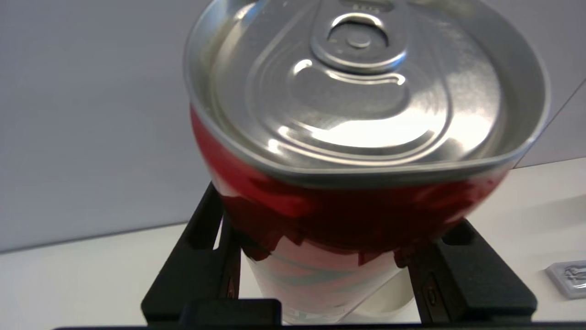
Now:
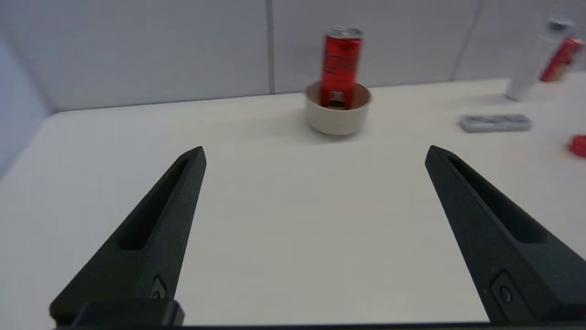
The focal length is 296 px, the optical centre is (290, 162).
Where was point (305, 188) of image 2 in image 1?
out of view
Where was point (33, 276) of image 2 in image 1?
out of view
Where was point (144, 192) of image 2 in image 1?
out of view
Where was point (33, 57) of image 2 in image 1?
out of view
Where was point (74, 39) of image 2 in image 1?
out of view
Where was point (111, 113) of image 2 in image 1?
[22, 265]
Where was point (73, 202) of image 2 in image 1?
out of view
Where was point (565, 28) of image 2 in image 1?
out of view
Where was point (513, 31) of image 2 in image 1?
out of view
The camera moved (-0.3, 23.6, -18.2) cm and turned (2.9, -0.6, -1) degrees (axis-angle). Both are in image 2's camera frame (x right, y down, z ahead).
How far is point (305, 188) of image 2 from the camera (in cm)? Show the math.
Match in image 1: out of view, so can't triangulate
Depth ≈ 41.3 cm
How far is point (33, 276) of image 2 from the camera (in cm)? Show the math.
Match in image 1: out of view, so can't triangulate
Depth ≈ 31.6 cm
